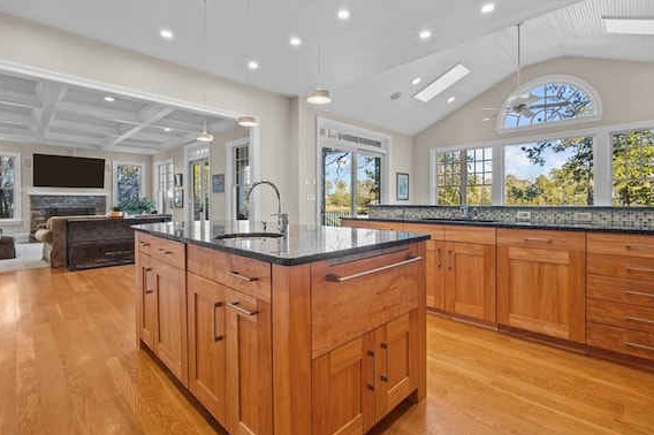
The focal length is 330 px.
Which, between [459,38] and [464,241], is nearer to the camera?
[464,241]

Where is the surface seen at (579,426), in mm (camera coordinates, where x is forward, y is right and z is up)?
(1615, 1203, -992)

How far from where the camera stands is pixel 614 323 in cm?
221

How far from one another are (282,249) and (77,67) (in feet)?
11.8

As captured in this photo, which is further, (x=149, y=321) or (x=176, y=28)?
(x=176, y=28)

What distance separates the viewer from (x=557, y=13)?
16.2 feet

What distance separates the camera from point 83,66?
3.44 meters

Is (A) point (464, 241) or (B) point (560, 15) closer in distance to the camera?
(A) point (464, 241)

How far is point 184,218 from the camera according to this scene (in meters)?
8.73

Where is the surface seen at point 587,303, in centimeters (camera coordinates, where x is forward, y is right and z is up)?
(229, 178, -58)

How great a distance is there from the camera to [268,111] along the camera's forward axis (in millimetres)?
5255

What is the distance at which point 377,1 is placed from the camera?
3.02 m

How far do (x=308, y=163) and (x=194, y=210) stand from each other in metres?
4.21

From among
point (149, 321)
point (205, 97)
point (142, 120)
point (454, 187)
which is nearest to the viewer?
point (149, 321)

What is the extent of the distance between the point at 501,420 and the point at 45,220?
11063 millimetres

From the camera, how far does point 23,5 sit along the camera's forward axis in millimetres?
2878

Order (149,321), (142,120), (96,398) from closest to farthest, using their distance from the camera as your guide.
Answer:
(96,398), (149,321), (142,120)

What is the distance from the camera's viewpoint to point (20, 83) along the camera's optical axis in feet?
15.1

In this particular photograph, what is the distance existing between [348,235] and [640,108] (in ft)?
23.4

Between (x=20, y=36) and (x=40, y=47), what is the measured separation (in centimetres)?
16

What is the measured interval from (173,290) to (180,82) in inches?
132

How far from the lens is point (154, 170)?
34.9 ft

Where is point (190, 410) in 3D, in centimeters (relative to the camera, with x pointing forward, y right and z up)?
(174, -70, -99)
